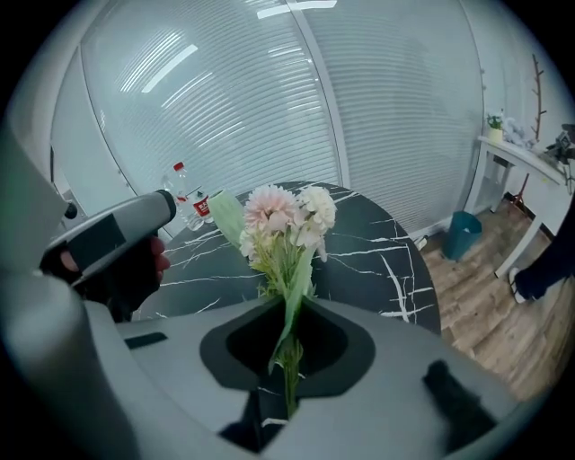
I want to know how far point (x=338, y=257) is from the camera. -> 19.2 centimeters
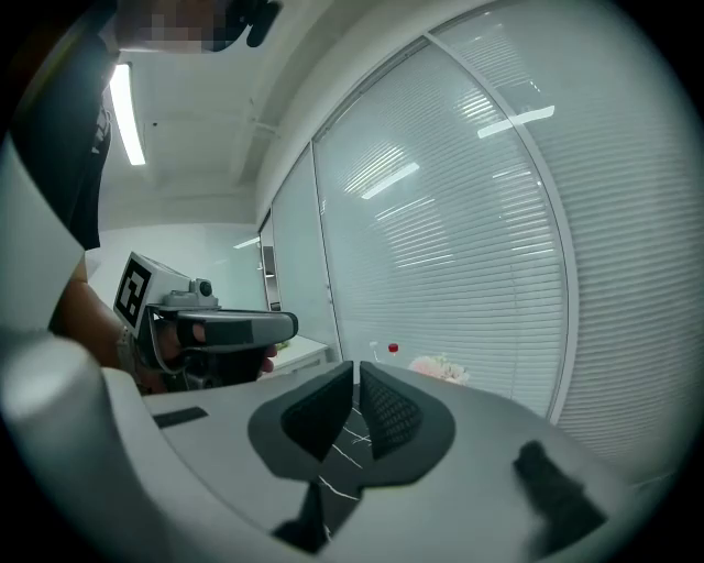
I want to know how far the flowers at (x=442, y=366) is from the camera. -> 24.8 centimeters
